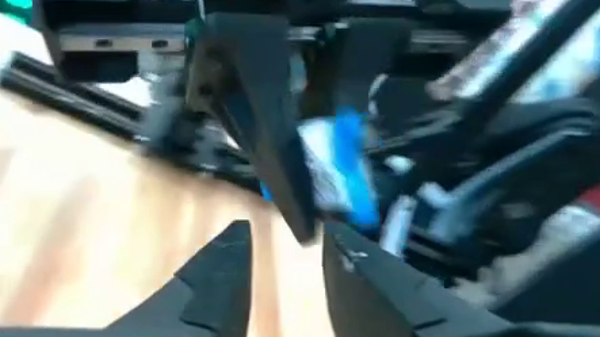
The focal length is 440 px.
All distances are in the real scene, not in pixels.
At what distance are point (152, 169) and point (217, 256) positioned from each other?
556 mm

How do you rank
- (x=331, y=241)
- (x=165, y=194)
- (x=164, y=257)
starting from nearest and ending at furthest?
(x=331, y=241), (x=164, y=257), (x=165, y=194)

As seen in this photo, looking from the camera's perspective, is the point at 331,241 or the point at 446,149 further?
the point at 446,149

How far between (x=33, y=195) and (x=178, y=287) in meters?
0.480

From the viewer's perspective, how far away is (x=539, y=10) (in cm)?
307.1

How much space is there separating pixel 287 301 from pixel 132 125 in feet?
1.092

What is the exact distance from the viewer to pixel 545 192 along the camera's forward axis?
100.8 cm

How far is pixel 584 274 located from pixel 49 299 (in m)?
1.602

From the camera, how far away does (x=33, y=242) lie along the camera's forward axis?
418 millimetres

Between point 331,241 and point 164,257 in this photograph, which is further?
point 164,257

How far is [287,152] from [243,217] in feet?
1.649

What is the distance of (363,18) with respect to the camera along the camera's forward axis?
17.7 cm

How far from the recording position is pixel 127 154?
1.961ft

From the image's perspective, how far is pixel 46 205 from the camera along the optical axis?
0.461m

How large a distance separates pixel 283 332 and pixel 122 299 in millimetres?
198

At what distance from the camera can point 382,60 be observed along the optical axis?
0.182 m

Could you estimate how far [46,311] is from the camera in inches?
14.90

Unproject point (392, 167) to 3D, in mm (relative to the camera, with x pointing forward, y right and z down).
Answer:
(728, 146, -2)

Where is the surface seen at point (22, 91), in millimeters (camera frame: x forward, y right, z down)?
(561, -381, -106)

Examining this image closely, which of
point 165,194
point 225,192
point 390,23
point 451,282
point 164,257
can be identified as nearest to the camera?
point 390,23

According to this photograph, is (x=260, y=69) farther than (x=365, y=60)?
No

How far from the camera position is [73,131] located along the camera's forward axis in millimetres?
566

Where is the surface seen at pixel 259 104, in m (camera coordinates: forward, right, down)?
(0.152, -0.014, -0.022)
